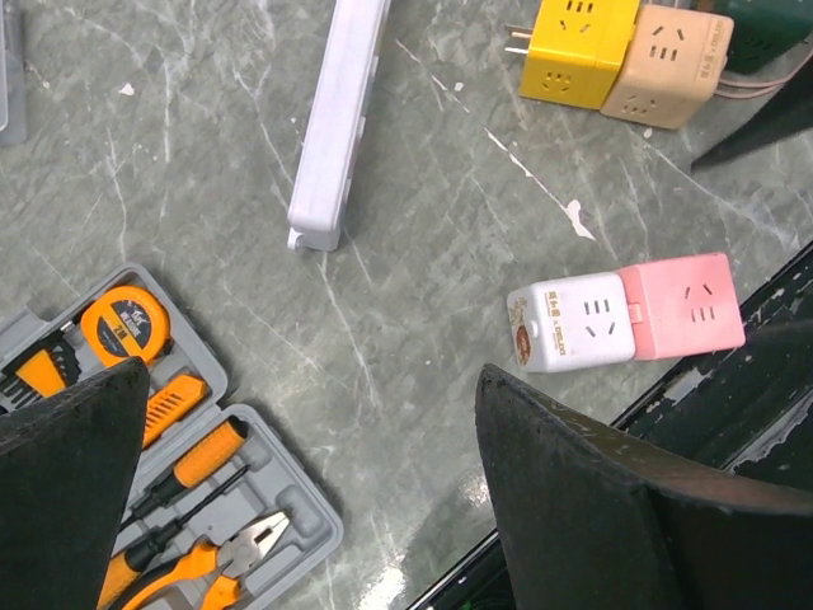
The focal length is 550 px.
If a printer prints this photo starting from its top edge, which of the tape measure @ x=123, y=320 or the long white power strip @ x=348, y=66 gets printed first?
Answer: the long white power strip
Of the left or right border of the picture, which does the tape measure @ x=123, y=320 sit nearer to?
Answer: left
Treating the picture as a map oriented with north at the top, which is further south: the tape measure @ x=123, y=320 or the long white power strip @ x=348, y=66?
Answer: the tape measure
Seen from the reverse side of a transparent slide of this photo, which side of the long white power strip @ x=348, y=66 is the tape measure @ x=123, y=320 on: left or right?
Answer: right
